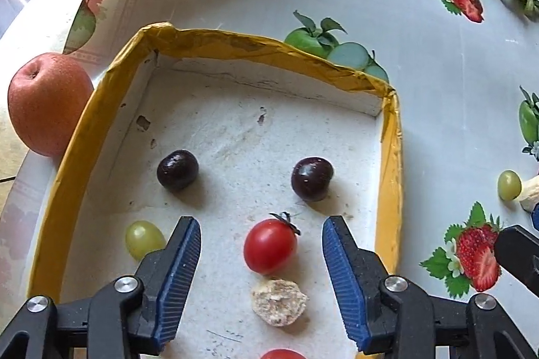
If the large red apple were picked up and set down at the green grape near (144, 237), which way would it have moved across the image: left or right? right
Would a person carrying the large red apple over to the dark round plum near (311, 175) have to move it toward the right or the left side of the photo? right
In the picture, does the path from the large red apple to the green grape go down or up? down
With fingers that open to 0.5 inches, is the dark round plum too wide for the gripper to close around it? True or false? true
Please state whether the large red apple is down or up from the dark round plum in the image frame. up
